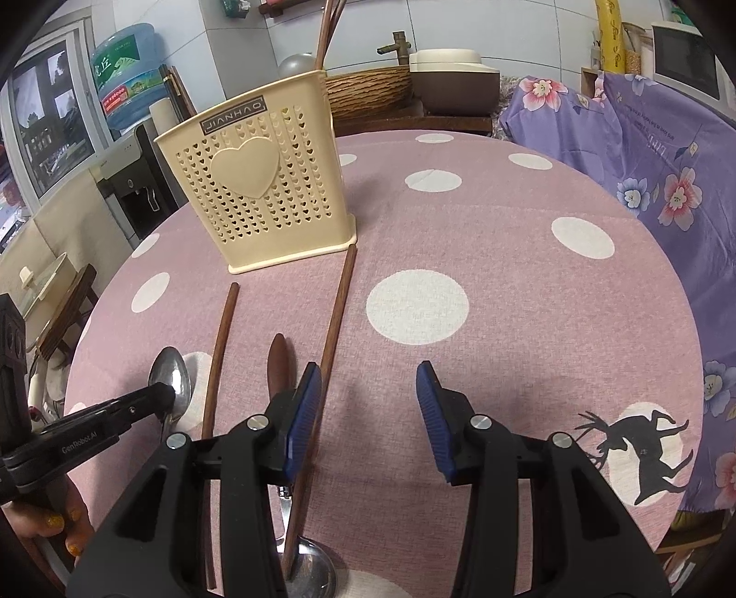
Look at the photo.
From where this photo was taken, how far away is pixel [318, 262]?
Somewhere near 25.1 cm.
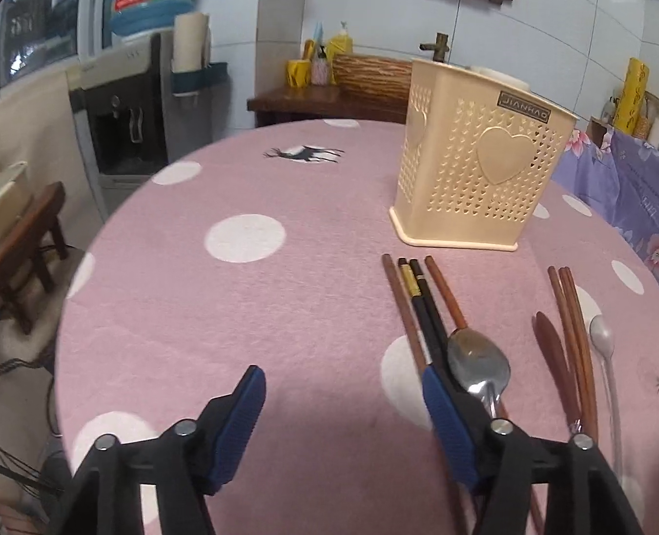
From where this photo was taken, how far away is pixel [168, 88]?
Somewhere near 61.4 cm.
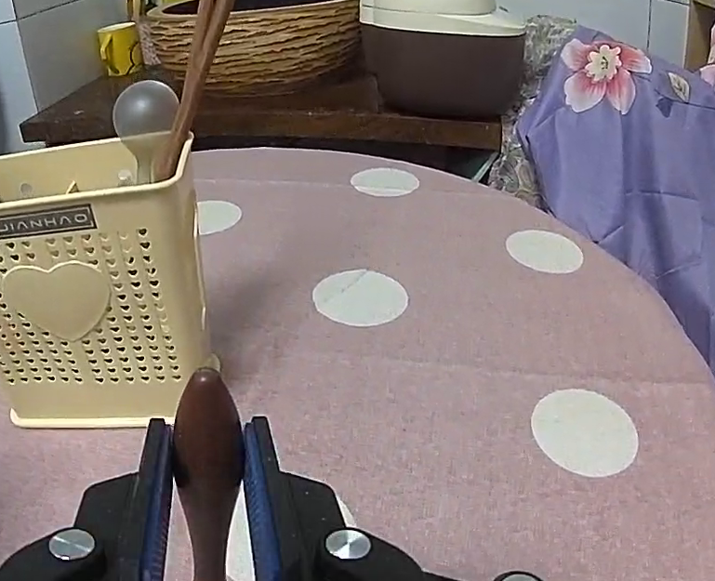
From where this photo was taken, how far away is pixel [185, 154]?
Somewhere near 25.8 cm.
